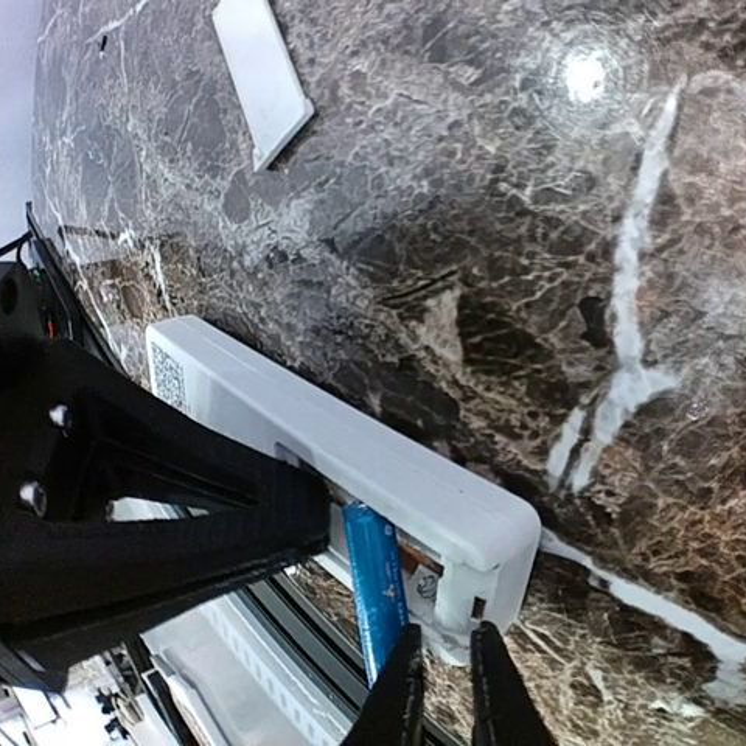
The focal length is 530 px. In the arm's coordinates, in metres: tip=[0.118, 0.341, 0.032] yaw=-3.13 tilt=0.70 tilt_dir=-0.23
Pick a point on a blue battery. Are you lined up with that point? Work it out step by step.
Blue battery: at (378, 589)
Going straight down, the gripper lands at: (514, 585)
Offset right in the image ≈ -0.015 m
Offset up in the image ≈ 0.008 m
Image right, in the arm's axes = (cos(yaw), sin(yaw)) = (cos(-3.13), sin(-3.13)) = (-1.000, -0.012)
Image up, in the arm's axes = (-sin(yaw), cos(yaw)) = (0.012, -1.000)
Move = offset right × image right + offset up × image up = -0.015 × (-1.000, -0.012) + 0.008 × (0.012, -1.000) = (0.015, -0.008) m
New position = tip + move = (0.118, 0.341) + (0.015, -0.008) = (0.133, 0.333) m
Length of the move = √(0.015² + (-0.008)²) = 0.017 m
Lined up (within 0.02 m)? 0.017 < 0.02, so yes
